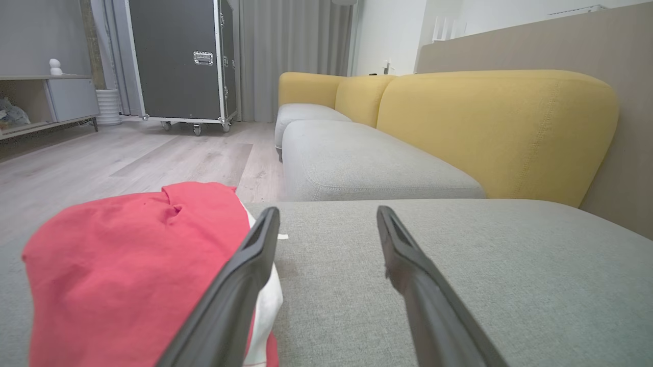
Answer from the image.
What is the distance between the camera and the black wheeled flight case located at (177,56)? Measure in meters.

Roughly 2.093 meters

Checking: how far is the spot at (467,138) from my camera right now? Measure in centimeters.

Roughly 88.1 centimeters

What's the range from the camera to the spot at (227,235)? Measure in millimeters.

Roughly 203 millimeters

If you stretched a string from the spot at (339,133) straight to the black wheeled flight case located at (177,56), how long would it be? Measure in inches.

Roughly 74.6 inches

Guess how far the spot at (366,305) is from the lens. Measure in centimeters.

Roughly 23.0 centimeters

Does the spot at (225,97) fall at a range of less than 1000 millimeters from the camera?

No

